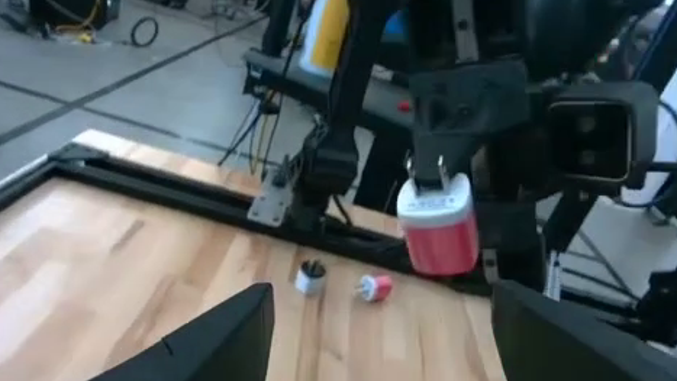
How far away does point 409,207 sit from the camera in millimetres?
191

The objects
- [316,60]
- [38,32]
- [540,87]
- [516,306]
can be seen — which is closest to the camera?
[516,306]

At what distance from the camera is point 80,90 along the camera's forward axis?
318.6 centimetres

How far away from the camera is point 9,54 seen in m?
3.387

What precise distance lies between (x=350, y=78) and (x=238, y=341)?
21.72 inches

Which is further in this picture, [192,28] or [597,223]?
[192,28]

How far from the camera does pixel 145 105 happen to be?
329.0cm

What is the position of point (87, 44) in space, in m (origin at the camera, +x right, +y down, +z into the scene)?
(-2.130, -1.240, 4.056)

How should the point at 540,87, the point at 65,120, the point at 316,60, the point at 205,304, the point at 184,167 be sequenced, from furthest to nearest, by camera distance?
1. the point at 65,120
2. the point at 316,60
3. the point at 184,167
4. the point at 205,304
5. the point at 540,87

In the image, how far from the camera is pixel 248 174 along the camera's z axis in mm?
840

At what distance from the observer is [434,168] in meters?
0.197

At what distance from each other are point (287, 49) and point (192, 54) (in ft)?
13.071

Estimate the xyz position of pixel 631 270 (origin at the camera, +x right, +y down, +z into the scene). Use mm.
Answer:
(1874, 510, 2935)

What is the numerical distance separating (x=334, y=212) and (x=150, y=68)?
3.689 m

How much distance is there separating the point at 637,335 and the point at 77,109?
3095 millimetres

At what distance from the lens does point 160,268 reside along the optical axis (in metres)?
0.561

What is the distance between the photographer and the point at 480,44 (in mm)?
238

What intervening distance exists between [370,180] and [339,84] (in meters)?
0.445

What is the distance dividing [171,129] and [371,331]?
276.2cm

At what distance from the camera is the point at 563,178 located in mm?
260

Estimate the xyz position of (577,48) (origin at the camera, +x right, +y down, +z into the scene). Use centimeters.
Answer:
(14.3, -8.5, 28.3)

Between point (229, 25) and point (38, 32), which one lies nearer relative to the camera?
point (38, 32)
